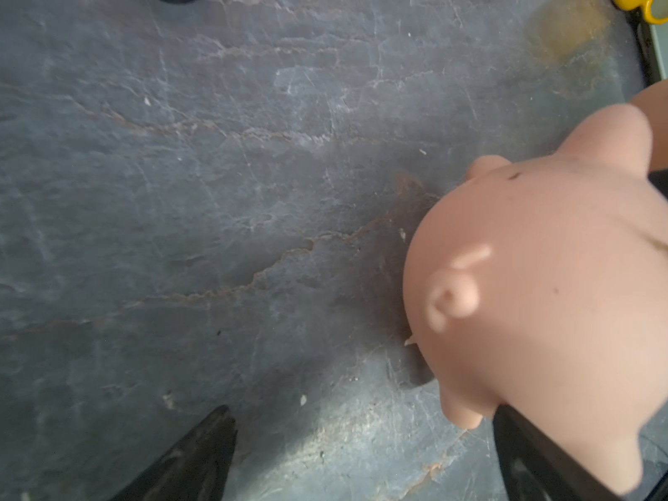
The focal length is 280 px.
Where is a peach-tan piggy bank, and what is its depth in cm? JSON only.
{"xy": [553, 280], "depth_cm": 8.0}
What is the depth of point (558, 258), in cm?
8.1
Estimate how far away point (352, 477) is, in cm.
12.9
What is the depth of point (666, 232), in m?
0.084
